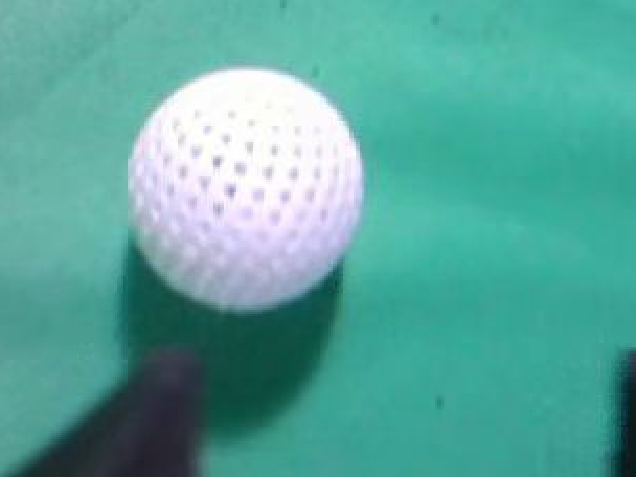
Would a 9cm slot accommodate the white dimpled ball seen at x=243, y=176 widthwise? Return a boolean.

true

What's the depth of the white dimpled ball seen at x=243, y=176 in this frame?

Somewhere near 15.1cm.

